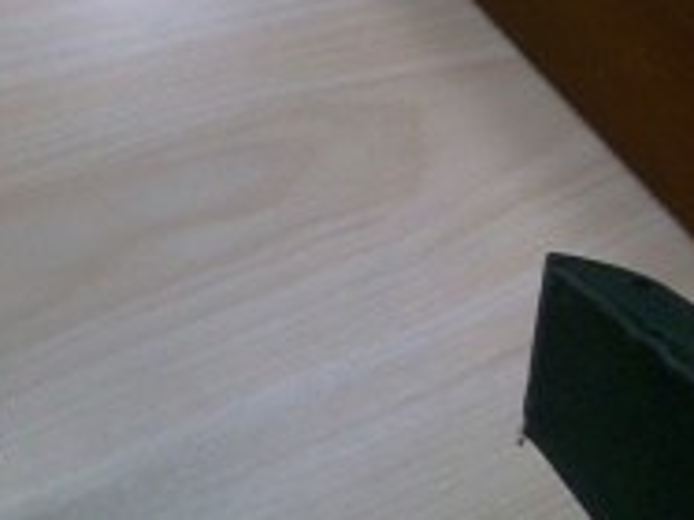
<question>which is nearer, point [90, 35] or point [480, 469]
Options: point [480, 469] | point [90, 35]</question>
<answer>point [480, 469]</answer>
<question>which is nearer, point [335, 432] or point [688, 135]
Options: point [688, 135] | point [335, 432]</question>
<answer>point [335, 432]</answer>
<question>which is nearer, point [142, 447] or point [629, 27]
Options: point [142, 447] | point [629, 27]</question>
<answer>point [142, 447]</answer>
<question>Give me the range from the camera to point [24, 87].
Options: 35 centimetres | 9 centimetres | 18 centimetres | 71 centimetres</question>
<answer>18 centimetres</answer>
